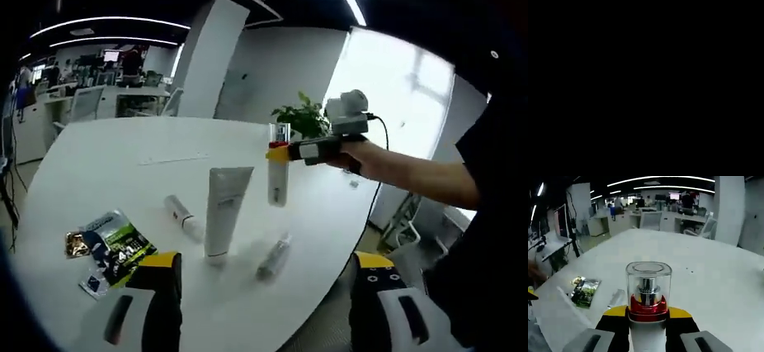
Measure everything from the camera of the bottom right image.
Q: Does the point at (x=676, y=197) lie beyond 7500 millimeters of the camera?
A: no
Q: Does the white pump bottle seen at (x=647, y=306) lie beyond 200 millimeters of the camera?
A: no
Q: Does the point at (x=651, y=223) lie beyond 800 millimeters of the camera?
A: yes
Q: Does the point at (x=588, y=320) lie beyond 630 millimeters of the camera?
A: no
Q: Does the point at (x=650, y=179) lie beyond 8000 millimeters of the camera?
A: no
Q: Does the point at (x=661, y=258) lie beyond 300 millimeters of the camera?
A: yes
